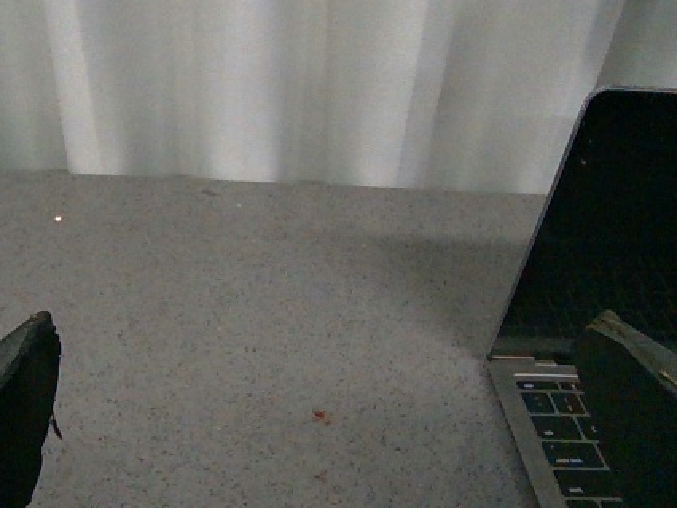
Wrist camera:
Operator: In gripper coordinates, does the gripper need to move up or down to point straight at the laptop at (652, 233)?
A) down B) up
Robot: A
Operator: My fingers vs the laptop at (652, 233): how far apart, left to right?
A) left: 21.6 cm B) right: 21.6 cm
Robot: B
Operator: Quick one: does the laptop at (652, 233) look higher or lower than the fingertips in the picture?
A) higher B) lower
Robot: A
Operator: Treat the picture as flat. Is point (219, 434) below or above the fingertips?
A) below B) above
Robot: A
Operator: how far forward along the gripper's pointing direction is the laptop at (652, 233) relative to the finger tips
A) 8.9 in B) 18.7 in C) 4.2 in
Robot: A
